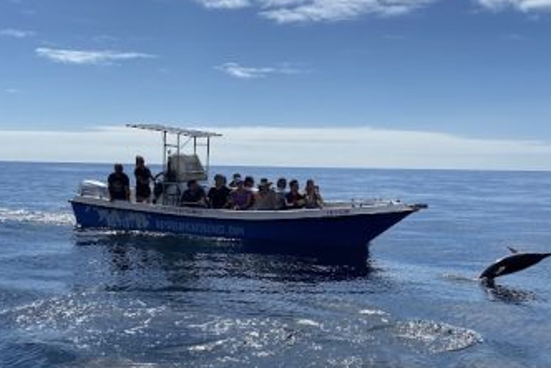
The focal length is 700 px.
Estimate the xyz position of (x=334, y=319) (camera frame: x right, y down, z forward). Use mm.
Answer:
(1231, 2826, 14443)

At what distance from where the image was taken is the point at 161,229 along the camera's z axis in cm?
2713

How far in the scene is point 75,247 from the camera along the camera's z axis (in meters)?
25.5

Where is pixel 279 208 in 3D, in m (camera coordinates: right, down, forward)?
(0.16, 0.89, 25.41)

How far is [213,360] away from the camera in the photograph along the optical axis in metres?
11.2

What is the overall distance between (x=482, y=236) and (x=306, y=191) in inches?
524

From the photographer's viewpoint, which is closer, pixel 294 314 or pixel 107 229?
pixel 294 314

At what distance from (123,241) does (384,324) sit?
1499 centimetres

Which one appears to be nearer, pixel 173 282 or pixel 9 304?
pixel 9 304

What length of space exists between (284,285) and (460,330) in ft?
19.0

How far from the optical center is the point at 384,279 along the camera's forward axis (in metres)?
20.2

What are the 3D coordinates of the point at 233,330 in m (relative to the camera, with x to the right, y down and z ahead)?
(-0.80, 2.78, 13.19)

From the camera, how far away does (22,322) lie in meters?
13.9

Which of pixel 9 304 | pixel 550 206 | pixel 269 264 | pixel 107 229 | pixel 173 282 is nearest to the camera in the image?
pixel 9 304

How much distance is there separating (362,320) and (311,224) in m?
9.92

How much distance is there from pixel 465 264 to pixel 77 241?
14.7 metres

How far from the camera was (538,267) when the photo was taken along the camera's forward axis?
23.6 m

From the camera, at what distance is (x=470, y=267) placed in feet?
76.9

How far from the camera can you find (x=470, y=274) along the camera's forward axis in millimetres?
21804

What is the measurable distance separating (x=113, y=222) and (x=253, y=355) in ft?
60.0

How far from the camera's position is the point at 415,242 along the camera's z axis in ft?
101

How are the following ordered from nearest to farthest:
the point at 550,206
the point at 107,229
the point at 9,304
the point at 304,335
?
the point at 304,335, the point at 9,304, the point at 107,229, the point at 550,206
